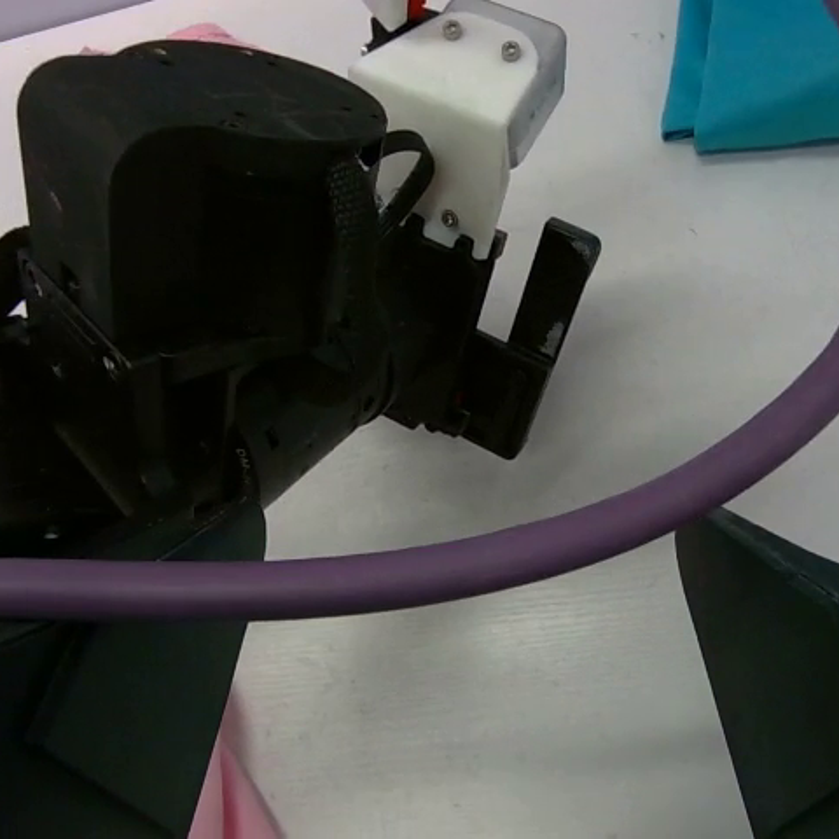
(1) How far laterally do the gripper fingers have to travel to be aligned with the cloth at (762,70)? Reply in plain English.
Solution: I need to move sideways to line up with the cloth at (762,70), and the move is 157mm to the right.
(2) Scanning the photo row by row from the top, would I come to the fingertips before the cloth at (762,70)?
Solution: No.
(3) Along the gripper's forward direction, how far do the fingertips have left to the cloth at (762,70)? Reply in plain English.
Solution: The cloth at (762,70) lies ahead of the gripper tips, along the gripper axis, by 289mm.
